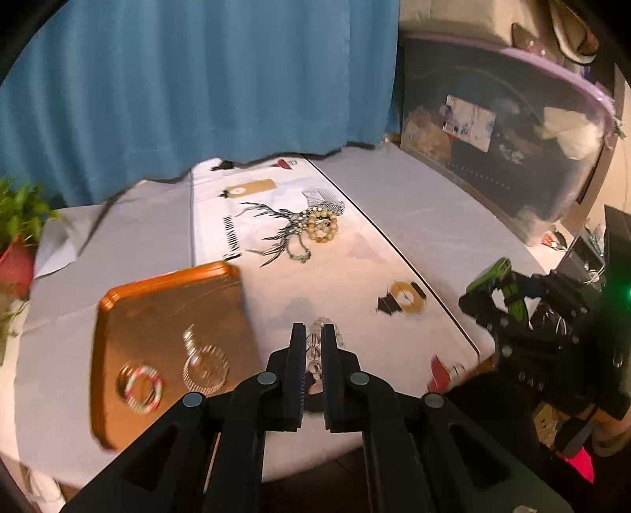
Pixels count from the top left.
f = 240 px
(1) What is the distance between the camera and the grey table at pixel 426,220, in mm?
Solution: 453 mm
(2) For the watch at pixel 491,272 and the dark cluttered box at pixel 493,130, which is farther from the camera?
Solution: the dark cluttered box
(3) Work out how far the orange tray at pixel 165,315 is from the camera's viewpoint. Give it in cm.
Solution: 29.3 cm
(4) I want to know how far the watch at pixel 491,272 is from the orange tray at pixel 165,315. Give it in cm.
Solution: 38.3 cm
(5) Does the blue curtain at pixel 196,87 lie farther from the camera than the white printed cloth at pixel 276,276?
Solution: yep
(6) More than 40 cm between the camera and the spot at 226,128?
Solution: yep
